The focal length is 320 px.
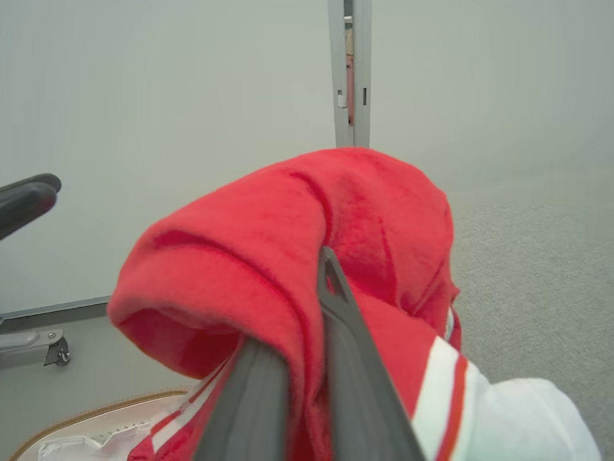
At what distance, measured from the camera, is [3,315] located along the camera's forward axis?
775 mm

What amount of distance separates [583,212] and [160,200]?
0.751m

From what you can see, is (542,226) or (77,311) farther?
(77,311)

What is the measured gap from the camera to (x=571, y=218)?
14.94 inches

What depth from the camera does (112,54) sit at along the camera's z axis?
0.564m

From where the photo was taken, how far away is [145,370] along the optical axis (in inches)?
26.91

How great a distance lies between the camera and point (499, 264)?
332 millimetres

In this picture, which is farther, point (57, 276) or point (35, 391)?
point (57, 276)

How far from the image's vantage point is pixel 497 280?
0.314 metres

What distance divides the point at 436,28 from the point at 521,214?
466mm

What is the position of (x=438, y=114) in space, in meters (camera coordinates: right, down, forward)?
(0.304, -0.269, 0.733)

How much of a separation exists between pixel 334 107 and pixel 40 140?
613 mm

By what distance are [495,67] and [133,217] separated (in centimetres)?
89.1

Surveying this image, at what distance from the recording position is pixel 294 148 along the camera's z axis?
0.710 metres

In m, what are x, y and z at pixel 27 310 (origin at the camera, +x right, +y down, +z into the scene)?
(-0.731, 0.210, 0.780)

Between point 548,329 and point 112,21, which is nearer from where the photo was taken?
point 548,329

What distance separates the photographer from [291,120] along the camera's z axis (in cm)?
68.1

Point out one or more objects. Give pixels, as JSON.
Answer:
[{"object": "red cloth", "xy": [285, 243]}]
